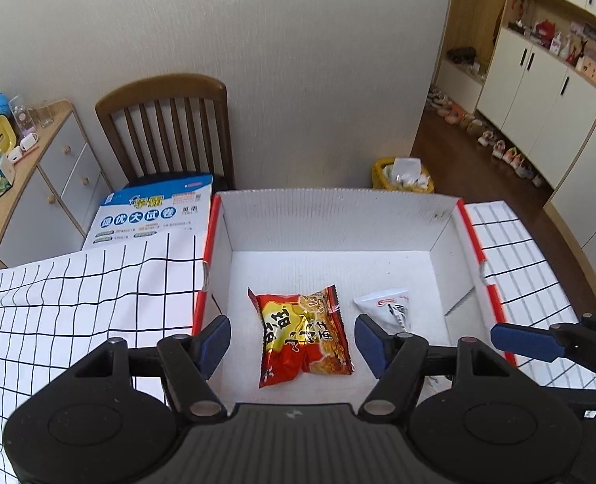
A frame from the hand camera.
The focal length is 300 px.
point (48,247) camera range: 56 cm
point (184,219) camera range: 81 cm
point (381,352) camera range: 10 cm
point (318,117) camera range: 102 cm
point (387,143) camera range: 119 cm
point (476,163) camera range: 184 cm
